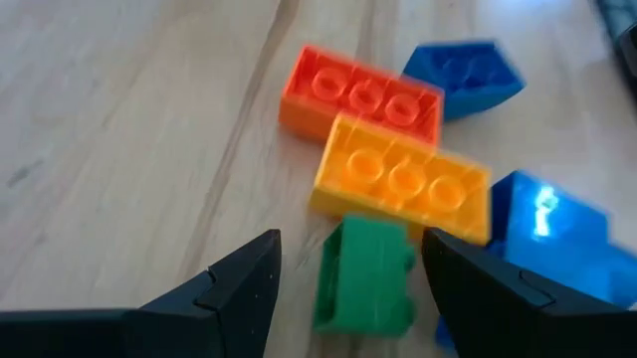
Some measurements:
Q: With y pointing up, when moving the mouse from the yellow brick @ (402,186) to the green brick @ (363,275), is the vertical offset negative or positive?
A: Negative
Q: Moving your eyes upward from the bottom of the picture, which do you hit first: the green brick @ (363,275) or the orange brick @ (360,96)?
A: The green brick
